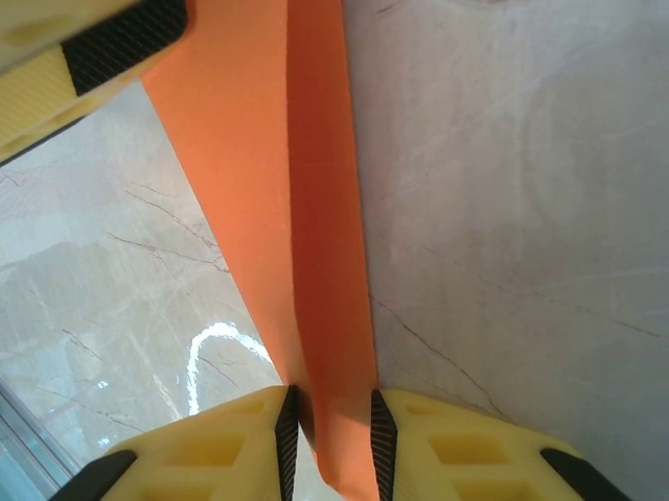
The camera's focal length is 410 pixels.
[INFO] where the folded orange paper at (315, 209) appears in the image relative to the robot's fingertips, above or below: above
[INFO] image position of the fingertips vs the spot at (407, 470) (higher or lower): higher
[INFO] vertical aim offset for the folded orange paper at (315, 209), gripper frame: up by 4.4 centimetres
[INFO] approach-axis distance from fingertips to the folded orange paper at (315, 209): 0.9 centimetres
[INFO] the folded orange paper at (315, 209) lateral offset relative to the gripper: left by 0.4 centimetres
